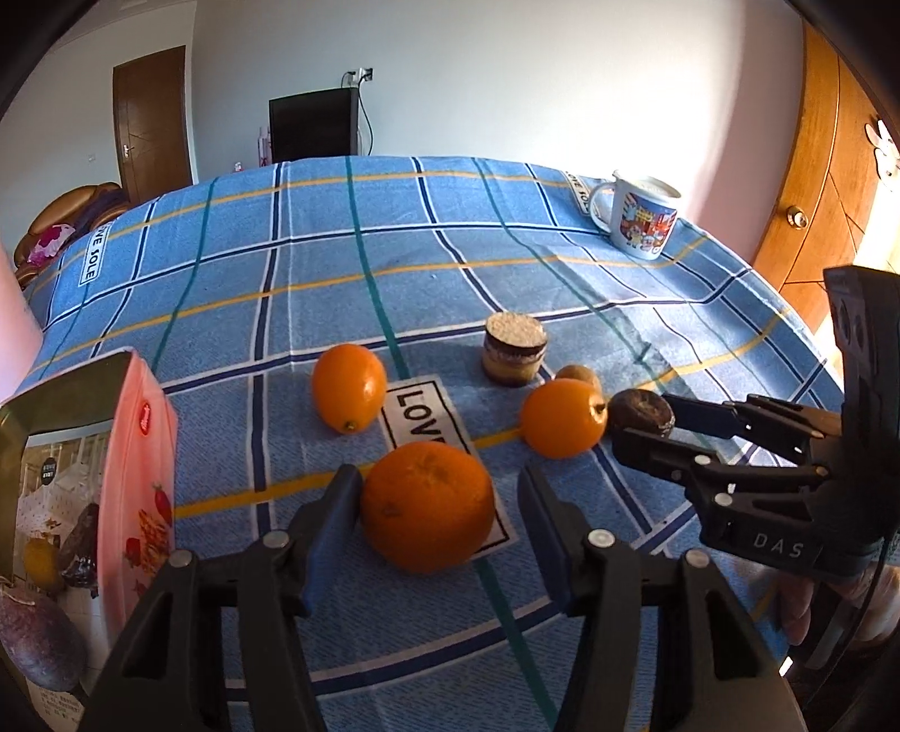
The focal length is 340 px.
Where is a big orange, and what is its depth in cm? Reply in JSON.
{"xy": [426, 504], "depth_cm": 9.6}
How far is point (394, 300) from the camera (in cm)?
22.6
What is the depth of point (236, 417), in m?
0.148
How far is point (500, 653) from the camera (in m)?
0.092
